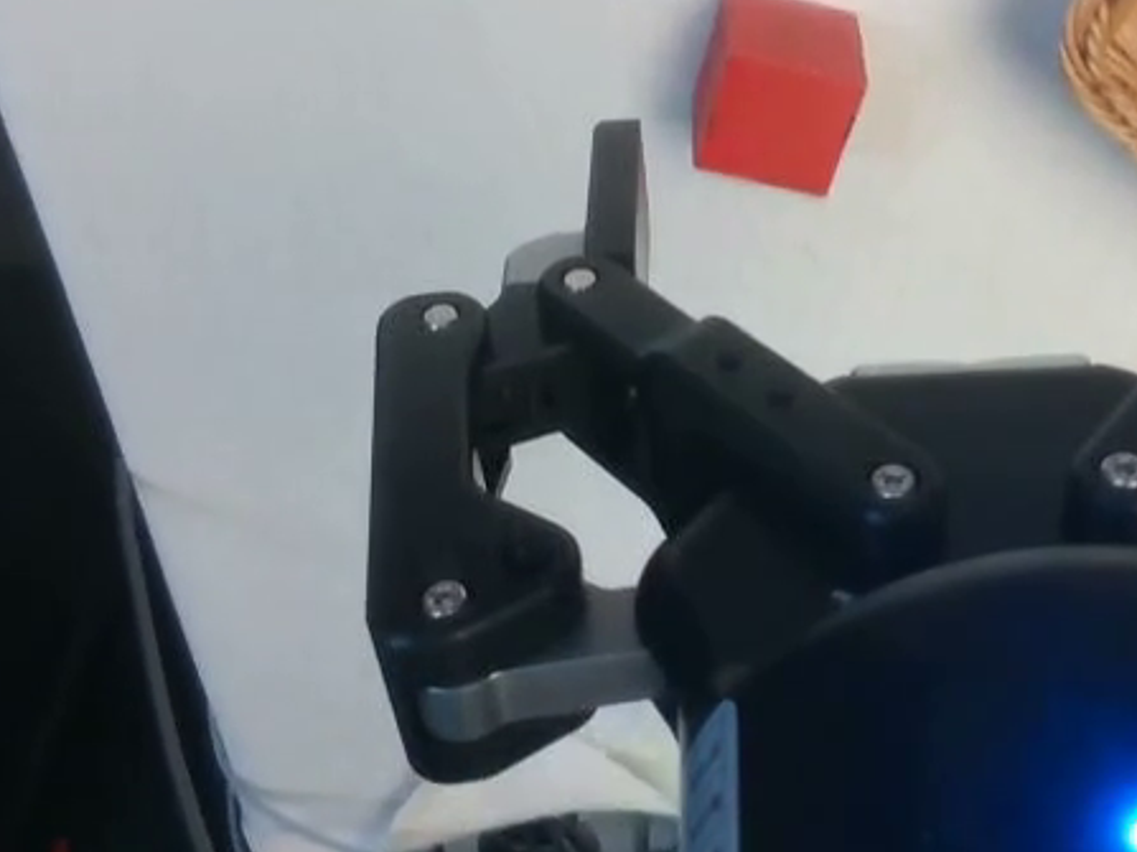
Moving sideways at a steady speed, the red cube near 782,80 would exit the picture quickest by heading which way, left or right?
Right.
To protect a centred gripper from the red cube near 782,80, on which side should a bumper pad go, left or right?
Right.
